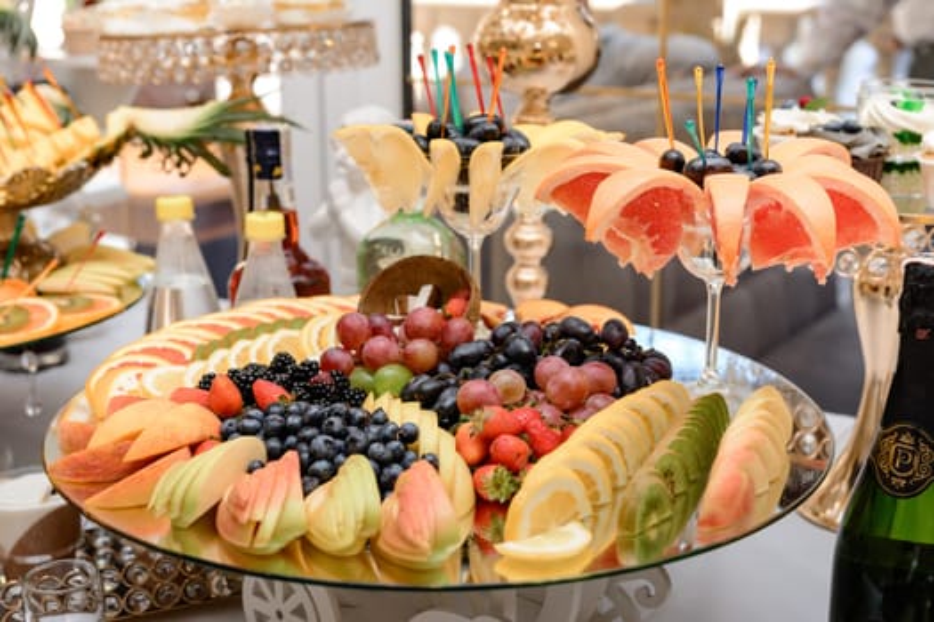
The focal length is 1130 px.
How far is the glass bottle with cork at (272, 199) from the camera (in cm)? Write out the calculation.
Opposite edges: (249, 129), (328, 294)
Actual size ≈ 20.7 cm
Apparent size = √((328 - 249)² + (294 - 129)²) = 183 px
Depth = focal length · actual size / apparent size = 1130 · 20.7 / 183 = 127.8 cm
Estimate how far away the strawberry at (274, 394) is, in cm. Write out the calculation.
Opposite edges: (252, 395), (291, 395)
Actual size ≈ 2.9 cm
Apparent size = 291 - 252 = 39 px
Depth = focal length · actual size / apparent size = 1130 · 2.9 / 39 = 84.0 cm
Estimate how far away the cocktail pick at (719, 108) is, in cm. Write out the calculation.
Opposite edges: (720, 63), (717, 152)
Actual size ≈ 6.8 cm
Apparent size = √((720 - 717)² + (152 - 63)²) = 89 px
Depth = focal length · actual size / apparent size = 1130 · 6.8 / 89 = 86.3 cm
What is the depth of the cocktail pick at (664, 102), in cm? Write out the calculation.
Opposite edges: (659, 56), (670, 148)
Actual size ≈ 7.1 cm
Apparent size = √((670 - 659)² + (148 - 56)²) = 93 px
Depth = focal length · actual size / apparent size = 1130 · 7.1 / 93 = 86.3 cm
